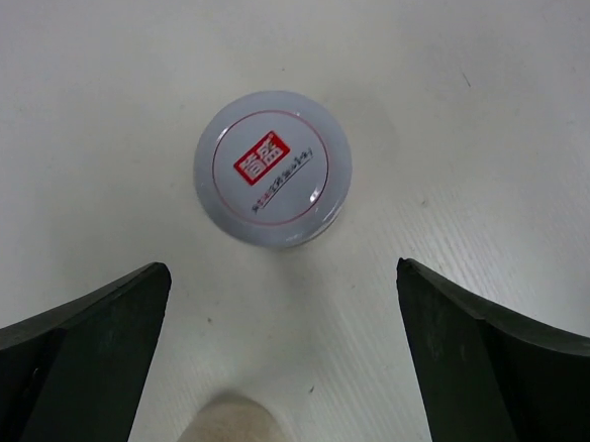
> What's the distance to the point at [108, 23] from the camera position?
26.3 centimeters.
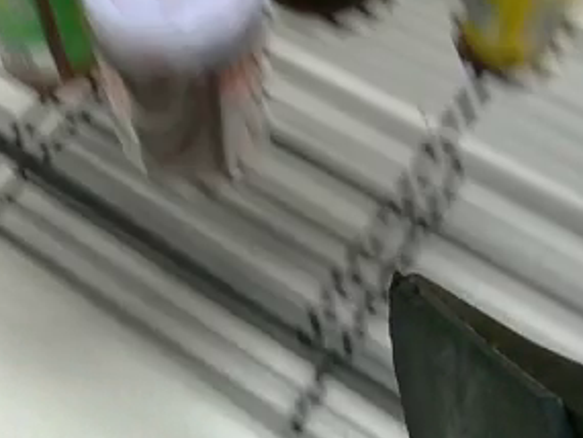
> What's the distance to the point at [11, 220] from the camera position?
46.9 centimeters.
